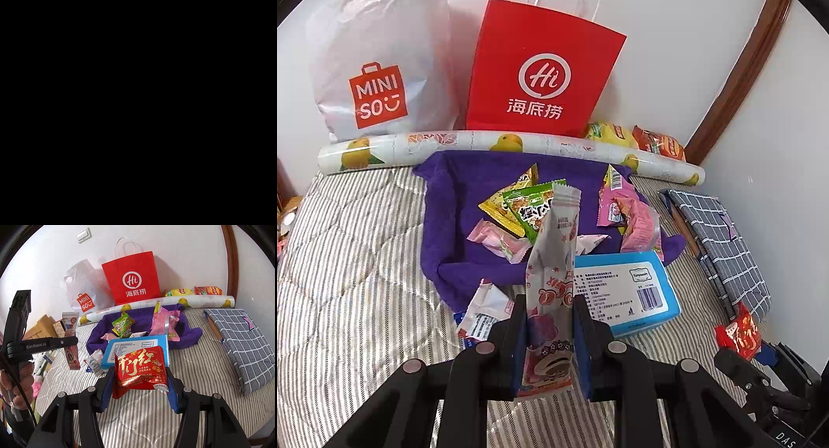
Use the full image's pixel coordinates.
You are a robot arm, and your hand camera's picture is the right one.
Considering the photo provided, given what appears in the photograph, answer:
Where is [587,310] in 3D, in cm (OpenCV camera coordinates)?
(1.6, 3.8, 10.1)

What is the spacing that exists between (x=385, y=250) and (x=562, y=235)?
25.2 cm

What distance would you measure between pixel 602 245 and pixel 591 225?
2.18 inches

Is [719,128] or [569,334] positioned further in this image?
[719,128]

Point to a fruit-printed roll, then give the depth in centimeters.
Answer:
(514, 145), 36.5 centimeters

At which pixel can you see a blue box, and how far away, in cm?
(626, 290), 23.2 cm

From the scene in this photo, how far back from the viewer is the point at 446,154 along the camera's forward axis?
12.71 inches

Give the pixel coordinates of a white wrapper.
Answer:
(485, 313)

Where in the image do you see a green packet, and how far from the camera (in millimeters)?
(530, 212), 273 millimeters

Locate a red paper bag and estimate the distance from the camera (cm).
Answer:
[542,67], 32.3 cm

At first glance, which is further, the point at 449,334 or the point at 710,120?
the point at 710,120

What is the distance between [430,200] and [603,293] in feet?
0.706

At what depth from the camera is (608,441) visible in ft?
0.553

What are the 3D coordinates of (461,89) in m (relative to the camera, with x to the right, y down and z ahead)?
(-0.175, -0.265, 0.390)

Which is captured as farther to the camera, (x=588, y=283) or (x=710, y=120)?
(x=710, y=120)

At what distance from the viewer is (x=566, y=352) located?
4.11 inches

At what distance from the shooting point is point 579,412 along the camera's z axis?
7.35 inches

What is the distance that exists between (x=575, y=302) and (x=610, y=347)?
36 millimetres

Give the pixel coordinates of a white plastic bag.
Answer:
[377, 67]

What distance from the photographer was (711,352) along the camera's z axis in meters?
0.276

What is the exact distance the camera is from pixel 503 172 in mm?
372

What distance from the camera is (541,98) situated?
1.218 feet

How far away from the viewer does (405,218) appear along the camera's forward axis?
0.905 ft
